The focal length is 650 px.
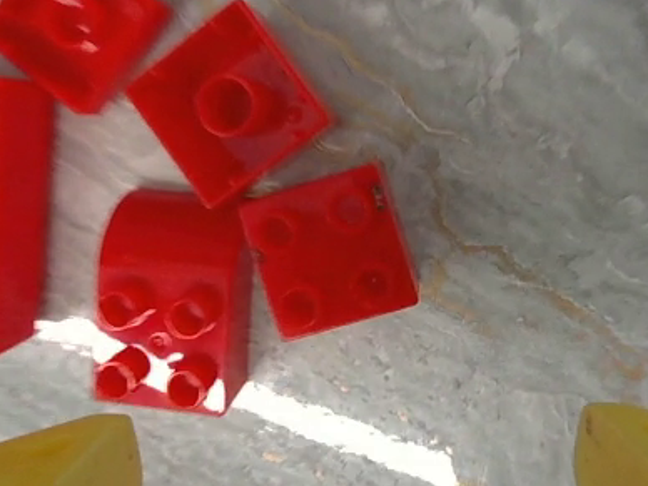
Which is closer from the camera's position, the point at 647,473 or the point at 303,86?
the point at 647,473

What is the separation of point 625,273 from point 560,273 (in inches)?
0.58

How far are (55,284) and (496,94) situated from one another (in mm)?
120

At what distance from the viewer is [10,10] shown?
14.6 cm

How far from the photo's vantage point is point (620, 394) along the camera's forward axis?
15.4cm

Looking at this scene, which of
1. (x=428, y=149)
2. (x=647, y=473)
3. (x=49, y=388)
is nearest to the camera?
(x=647, y=473)

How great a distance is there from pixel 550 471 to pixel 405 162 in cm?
8.3

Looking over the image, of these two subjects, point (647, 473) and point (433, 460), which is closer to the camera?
point (647, 473)

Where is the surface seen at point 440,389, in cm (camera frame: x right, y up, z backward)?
(2.8, -3.6, -16.1)

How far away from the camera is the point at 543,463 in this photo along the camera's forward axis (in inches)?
6.30

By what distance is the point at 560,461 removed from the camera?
15.9 cm

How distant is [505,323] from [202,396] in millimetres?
71

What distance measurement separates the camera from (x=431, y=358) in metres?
0.160

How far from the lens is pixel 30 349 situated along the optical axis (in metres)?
0.176

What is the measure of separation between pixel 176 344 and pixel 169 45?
0.071m

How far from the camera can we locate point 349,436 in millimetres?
166

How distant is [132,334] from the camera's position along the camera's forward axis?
149mm

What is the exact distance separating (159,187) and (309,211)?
46 millimetres

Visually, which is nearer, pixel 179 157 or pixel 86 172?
pixel 179 157

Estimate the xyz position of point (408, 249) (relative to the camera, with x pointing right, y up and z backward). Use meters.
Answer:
(0.019, -0.001, -0.146)

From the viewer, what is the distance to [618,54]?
0.462 feet

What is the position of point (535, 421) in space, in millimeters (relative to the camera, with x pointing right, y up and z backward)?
(51, -43, -159)

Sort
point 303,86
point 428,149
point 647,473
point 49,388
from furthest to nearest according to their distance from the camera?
point 49,388 → point 428,149 → point 303,86 → point 647,473
